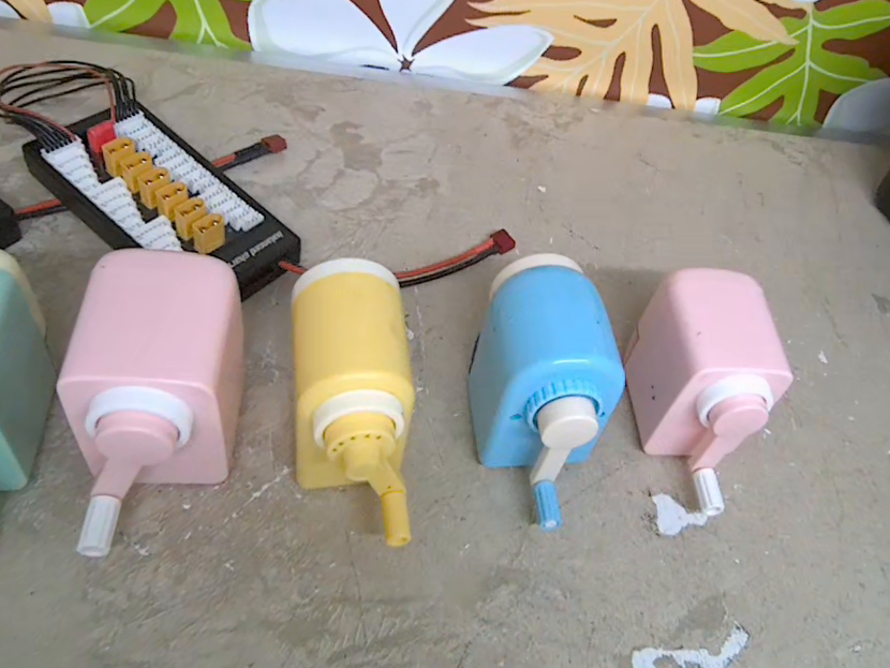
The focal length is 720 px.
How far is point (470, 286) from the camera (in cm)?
42.7
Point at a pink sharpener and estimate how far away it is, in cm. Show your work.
Pixel: (708, 370)
Edges: (659, 454), (754, 280)
Apparent size = √((754 − 659)² + (454 − 280)²) = 198 px
Actual size ≈ 9.6 cm
Depth = focal length × actual size / apparent size = 720 × 9.6 / 198 = 34.9 cm
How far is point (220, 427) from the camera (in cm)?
28.3
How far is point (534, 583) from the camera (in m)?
0.33
